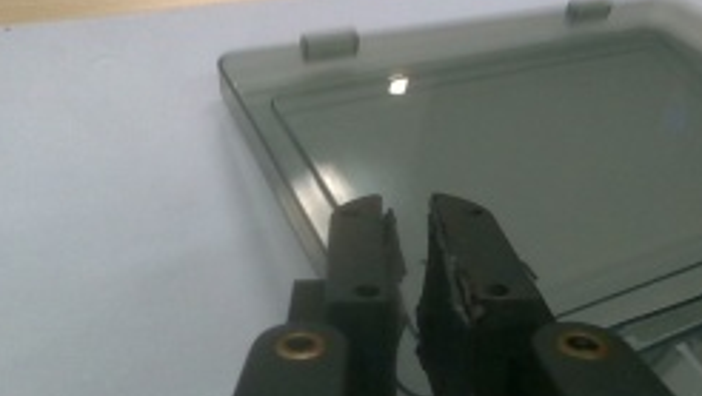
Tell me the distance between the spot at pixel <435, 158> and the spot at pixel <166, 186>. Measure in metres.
Approx. 0.084 metres
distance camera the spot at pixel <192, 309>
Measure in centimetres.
Approx. 15.4 centimetres
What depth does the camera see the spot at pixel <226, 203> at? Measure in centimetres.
Approx. 17.8 centimetres
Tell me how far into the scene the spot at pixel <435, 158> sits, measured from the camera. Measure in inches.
Approx. 7.9 inches
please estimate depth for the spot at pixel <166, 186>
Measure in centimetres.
Approx. 18.0 centimetres
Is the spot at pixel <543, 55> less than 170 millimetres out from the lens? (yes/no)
No
